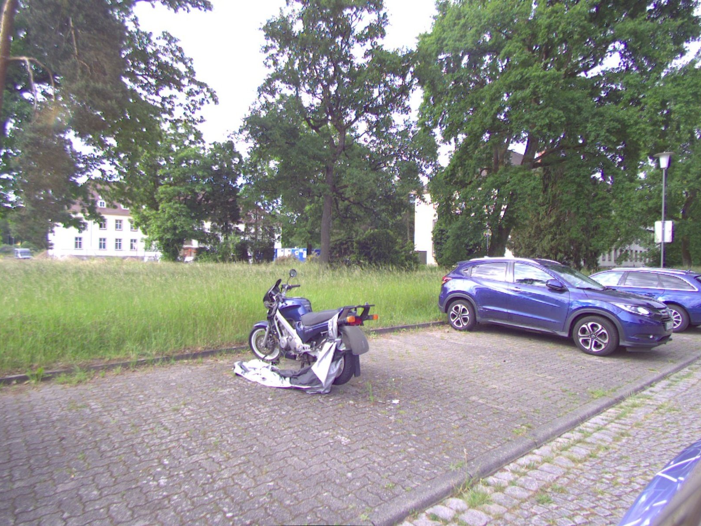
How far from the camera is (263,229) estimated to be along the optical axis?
4760 cm

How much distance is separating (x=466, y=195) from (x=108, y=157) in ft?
77.4

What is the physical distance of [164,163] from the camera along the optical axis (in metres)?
46.1

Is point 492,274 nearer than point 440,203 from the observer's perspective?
Yes

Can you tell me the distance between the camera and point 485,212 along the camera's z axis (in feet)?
88.3

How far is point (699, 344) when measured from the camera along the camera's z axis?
893cm

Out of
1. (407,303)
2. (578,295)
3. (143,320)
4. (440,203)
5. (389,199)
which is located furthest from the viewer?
(440,203)

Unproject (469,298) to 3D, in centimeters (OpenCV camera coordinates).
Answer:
(258, 74, 965)

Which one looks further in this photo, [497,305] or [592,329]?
[497,305]

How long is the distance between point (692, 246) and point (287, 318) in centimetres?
5965

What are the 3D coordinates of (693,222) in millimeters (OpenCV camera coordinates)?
(37448, -4276, 50232)

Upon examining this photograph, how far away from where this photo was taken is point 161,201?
147 feet

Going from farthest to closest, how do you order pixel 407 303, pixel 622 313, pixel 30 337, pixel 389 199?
pixel 389 199 > pixel 407 303 > pixel 622 313 > pixel 30 337

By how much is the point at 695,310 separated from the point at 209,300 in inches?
425

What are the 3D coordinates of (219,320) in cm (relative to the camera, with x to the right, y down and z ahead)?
(-218, 92, 710)

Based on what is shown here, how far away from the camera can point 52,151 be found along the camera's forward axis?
16.2m

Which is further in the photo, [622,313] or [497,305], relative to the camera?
[497,305]

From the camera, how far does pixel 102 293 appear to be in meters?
7.00

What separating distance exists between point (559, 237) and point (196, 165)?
38884 mm

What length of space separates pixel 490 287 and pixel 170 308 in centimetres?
619

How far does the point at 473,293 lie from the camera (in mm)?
9387

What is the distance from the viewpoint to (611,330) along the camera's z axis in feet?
24.9

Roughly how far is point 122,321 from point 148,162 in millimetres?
48375
